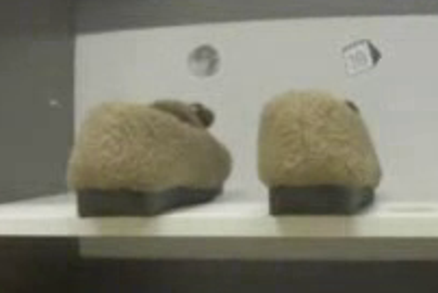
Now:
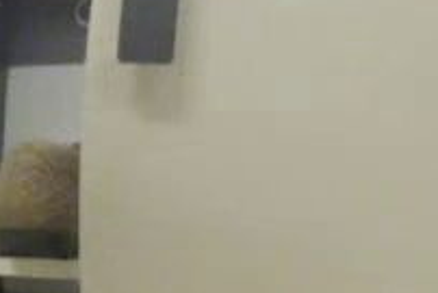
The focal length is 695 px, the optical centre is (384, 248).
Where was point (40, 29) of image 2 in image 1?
out of view
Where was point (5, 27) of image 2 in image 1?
out of view
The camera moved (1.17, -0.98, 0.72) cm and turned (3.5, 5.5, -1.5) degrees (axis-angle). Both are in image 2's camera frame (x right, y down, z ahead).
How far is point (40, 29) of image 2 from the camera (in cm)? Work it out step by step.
In image 1: out of view, so can't triangulate
Estimated depth ≈ 66.5 cm
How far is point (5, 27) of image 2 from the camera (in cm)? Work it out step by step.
In image 1: out of view, so can't triangulate
Estimated depth ≈ 64.5 cm
